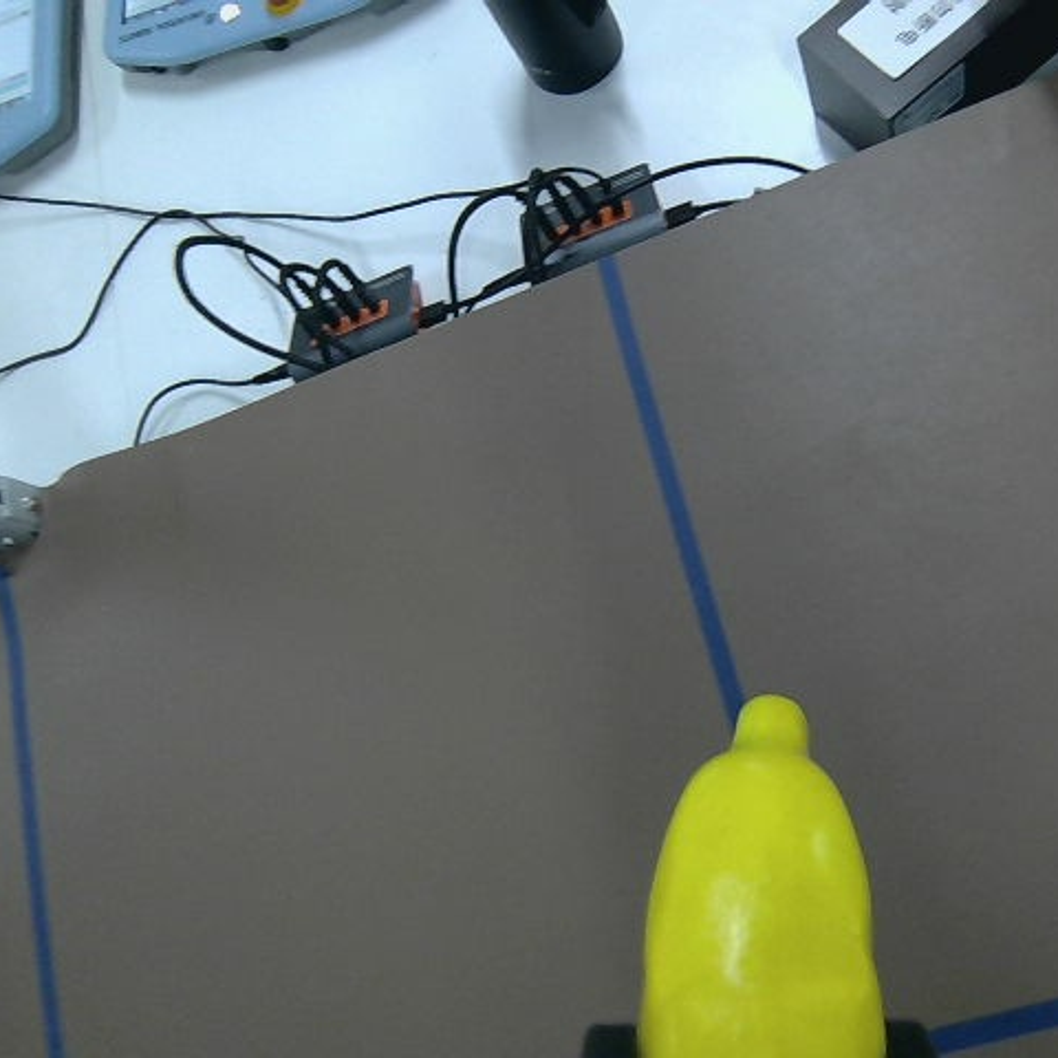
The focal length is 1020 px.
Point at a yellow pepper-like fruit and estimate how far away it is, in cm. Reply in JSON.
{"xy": [761, 970], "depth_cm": 14.9}
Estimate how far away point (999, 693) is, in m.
0.442
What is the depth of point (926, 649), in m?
0.455
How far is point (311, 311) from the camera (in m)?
0.696
